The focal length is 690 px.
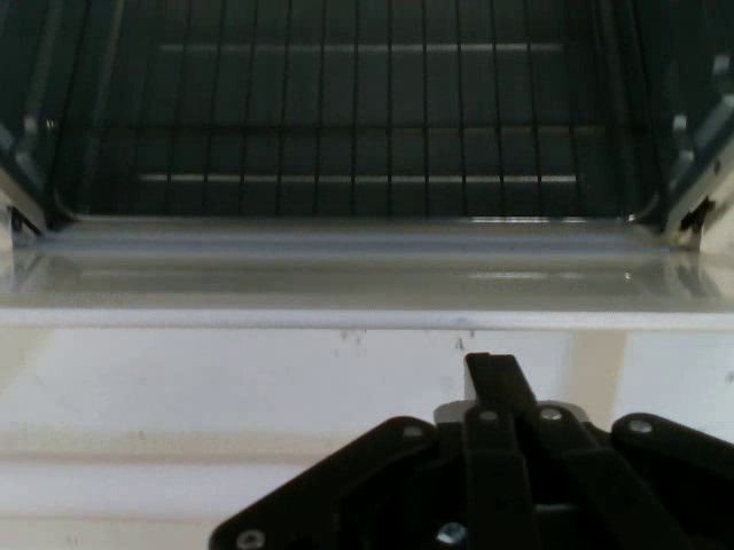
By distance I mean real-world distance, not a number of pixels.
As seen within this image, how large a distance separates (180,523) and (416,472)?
33.5 cm

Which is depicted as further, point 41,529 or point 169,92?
point 169,92

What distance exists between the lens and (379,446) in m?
0.127

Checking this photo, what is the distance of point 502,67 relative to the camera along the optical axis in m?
0.527

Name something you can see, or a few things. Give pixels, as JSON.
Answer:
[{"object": "wire rack", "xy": [367, 114]}]

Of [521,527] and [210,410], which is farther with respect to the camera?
[210,410]

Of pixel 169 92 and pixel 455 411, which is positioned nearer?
pixel 455 411

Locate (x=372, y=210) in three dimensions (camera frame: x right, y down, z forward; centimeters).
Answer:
(0.3, -4.4, 47.9)

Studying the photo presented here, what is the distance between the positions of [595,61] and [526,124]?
0.077 m

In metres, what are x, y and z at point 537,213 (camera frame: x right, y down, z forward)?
(0.115, -0.041, 0.473)

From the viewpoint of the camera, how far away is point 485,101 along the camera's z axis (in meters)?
0.515

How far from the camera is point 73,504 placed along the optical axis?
1.387 feet

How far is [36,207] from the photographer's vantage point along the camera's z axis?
386 millimetres

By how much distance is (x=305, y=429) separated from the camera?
438mm

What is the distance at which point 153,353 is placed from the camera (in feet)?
1.508

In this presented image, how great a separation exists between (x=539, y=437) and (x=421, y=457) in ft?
0.072

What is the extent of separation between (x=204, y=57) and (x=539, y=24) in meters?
0.259

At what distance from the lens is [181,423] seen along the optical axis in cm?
44.1
